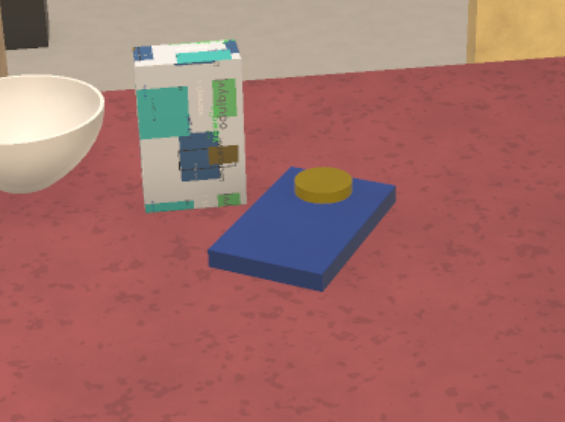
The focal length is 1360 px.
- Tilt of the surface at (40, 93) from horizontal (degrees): 74 deg
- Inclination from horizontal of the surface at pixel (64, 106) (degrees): 64 deg
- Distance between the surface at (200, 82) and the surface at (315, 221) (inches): 4.2 inches
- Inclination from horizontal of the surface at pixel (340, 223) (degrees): 0 deg
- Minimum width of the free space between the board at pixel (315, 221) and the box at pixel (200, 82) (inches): 0.5 inches
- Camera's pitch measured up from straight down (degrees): 62 deg
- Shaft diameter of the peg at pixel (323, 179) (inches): 1.4 inches
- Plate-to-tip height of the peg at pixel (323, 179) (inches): 0.3 inches
